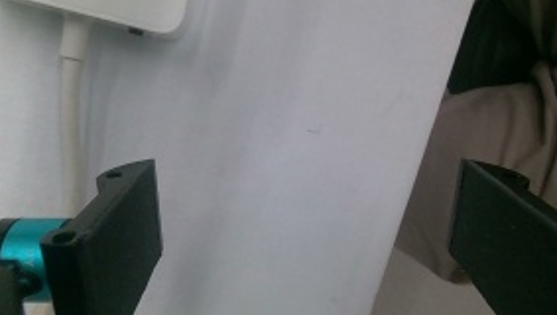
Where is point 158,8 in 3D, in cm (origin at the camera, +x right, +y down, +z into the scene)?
(-4.6, -5.7, 16.7)

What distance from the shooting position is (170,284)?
0.219m

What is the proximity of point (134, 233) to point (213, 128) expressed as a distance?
11.8 cm

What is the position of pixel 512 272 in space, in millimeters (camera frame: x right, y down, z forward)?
(48, 24, 87)

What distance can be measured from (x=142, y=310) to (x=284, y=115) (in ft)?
0.413

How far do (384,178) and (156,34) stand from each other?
5.21 inches

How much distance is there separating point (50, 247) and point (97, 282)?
11 millimetres

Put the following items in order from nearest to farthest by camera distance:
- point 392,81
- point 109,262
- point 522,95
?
point 109,262 < point 392,81 < point 522,95

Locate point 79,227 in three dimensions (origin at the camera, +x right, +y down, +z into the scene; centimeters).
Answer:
(-3.6, 1.3, 7.6)

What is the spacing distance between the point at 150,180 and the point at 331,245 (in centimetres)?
13.8

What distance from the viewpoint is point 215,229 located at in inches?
8.56

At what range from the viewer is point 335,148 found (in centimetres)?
22.0

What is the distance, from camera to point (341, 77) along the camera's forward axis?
21.4 cm

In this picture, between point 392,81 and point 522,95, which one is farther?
point 522,95

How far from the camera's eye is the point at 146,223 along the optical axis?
107 millimetres

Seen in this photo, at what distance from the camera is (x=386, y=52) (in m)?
0.215

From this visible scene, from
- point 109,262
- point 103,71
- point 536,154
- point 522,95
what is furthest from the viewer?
point 522,95

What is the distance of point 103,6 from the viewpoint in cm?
16.3

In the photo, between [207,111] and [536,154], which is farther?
[536,154]

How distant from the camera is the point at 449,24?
0.712ft

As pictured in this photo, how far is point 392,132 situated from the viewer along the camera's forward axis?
0.223m

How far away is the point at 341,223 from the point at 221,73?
0.325ft

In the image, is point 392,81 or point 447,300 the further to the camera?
point 447,300
